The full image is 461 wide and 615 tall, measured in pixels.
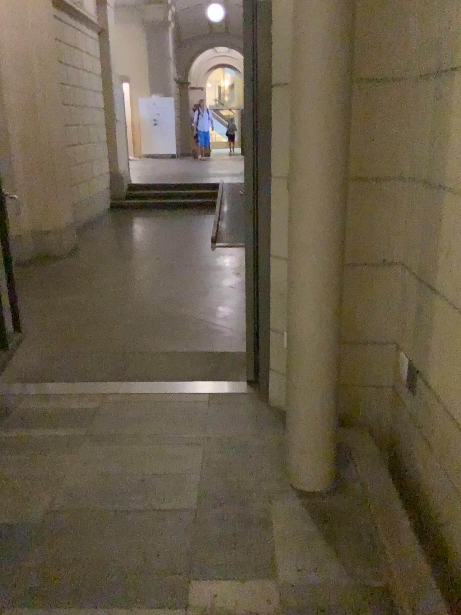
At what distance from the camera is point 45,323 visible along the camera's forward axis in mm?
4570

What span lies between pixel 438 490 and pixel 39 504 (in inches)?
62.0

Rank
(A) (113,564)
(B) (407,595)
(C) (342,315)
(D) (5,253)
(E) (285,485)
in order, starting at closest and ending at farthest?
(B) (407,595) < (A) (113,564) < (E) (285,485) < (C) (342,315) < (D) (5,253)

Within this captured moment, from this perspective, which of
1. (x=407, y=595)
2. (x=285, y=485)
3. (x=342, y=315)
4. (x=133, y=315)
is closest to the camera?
(x=407, y=595)

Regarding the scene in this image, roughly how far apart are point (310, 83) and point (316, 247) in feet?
1.87

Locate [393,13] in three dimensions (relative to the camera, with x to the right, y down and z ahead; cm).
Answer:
(67, -122, 248)

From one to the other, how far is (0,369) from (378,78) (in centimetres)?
267

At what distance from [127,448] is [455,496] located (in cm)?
149

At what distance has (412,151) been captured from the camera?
98.9 inches

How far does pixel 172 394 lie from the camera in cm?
343

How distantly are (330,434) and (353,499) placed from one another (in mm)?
353

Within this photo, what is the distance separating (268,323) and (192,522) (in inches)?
47.0

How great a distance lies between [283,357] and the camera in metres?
3.05

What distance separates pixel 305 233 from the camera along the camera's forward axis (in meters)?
2.22

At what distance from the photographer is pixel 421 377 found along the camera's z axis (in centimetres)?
250

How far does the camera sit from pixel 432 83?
2340 millimetres

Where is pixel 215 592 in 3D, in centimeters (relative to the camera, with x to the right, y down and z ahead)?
(-5, 94, 198)

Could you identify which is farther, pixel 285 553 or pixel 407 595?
pixel 285 553

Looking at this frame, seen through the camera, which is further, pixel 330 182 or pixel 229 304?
pixel 229 304

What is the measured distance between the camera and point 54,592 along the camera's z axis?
1982mm

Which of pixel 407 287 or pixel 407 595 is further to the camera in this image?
pixel 407 287

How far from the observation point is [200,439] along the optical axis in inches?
115

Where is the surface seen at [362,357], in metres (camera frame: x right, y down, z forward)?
(0.66, 0.25, 3.00)
